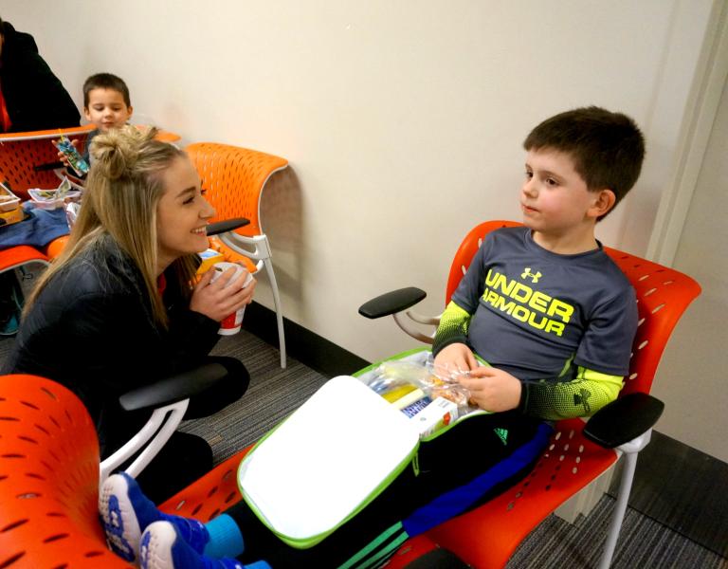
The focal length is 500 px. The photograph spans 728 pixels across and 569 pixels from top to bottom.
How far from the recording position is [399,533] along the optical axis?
36.2 inches

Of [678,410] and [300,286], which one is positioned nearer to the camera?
[678,410]

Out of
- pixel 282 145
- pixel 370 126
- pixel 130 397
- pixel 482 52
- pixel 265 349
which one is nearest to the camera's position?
pixel 130 397

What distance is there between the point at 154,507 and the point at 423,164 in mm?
1211

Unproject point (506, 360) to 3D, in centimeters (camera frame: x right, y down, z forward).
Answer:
(33, 18, 116)

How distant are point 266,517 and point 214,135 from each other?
1.86m

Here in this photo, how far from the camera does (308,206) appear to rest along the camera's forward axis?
200 cm

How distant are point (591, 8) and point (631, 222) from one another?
1.62 ft

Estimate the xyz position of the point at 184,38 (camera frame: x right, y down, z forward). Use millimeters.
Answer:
(-786, -1077, 2205)

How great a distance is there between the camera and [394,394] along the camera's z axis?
3.51ft

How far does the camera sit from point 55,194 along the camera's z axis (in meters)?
2.24

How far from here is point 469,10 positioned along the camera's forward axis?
4.34 feet

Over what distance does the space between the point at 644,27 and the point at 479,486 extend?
39.8 inches

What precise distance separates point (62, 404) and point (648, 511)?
5.47 ft

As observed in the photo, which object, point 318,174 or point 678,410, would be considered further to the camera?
point 318,174

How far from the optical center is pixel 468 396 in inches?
41.8

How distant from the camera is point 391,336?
75.1 inches

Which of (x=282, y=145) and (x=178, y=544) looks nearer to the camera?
(x=178, y=544)

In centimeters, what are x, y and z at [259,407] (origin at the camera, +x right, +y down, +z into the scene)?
(-43, 50, 206)

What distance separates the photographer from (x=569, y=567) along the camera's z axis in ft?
4.69

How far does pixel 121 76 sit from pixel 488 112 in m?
2.18

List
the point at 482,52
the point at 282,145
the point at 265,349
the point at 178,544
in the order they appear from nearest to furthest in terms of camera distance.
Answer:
the point at 178,544 < the point at 482,52 < the point at 282,145 < the point at 265,349

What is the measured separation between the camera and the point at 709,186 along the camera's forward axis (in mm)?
1179
